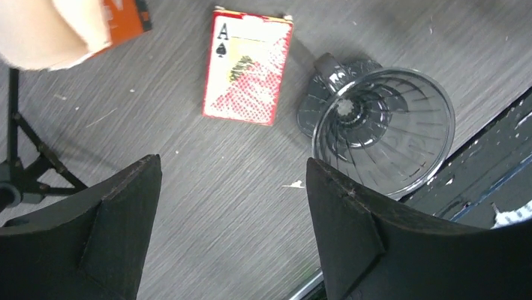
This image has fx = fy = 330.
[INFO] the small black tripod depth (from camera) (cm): 25.0
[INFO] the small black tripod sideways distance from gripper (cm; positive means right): -17.4
